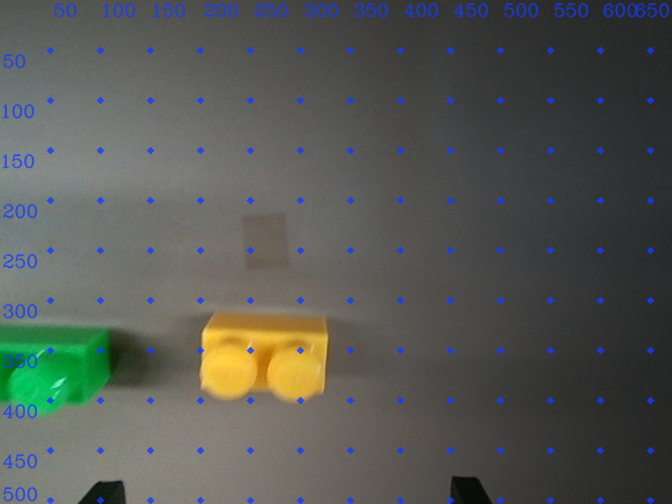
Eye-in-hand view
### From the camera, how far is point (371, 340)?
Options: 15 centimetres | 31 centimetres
31 centimetres

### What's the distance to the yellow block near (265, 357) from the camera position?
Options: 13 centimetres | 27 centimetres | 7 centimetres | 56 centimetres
27 centimetres

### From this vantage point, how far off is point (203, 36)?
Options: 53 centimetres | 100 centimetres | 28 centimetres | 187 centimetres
28 centimetres

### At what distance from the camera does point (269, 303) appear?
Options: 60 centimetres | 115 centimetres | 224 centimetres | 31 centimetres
31 centimetres

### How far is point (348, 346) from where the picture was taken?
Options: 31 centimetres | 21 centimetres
31 centimetres

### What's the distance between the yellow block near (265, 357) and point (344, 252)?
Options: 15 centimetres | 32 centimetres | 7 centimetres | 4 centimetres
7 centimetres

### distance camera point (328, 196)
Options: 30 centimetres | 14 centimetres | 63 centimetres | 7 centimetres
30 centimetres

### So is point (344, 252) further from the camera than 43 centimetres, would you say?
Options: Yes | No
No

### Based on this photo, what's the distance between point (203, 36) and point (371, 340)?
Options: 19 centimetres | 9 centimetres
19 centimetres

